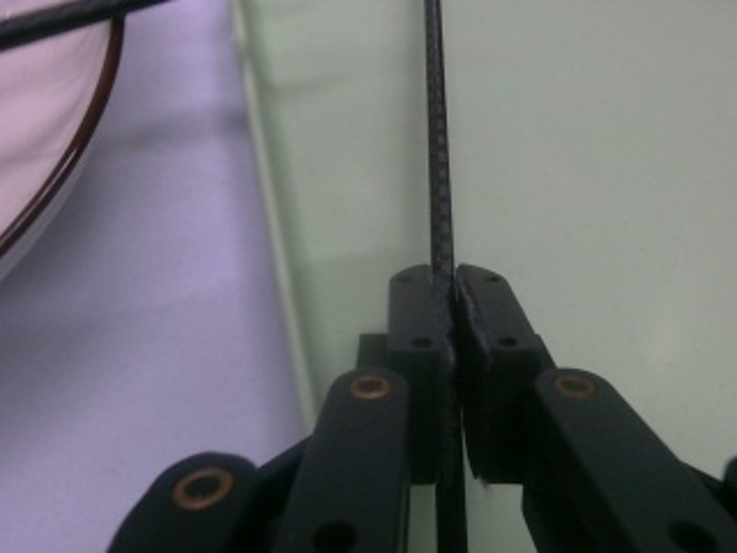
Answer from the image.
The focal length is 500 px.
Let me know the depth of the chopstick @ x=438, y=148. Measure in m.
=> 0.122 metres
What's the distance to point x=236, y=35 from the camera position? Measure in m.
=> 0.145 metres
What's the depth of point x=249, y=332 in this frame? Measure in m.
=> 0.117 metres
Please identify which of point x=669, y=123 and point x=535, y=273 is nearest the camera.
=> point x=535, y=273
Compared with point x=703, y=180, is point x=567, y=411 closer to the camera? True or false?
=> true
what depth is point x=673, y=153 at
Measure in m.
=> 0.158 metres
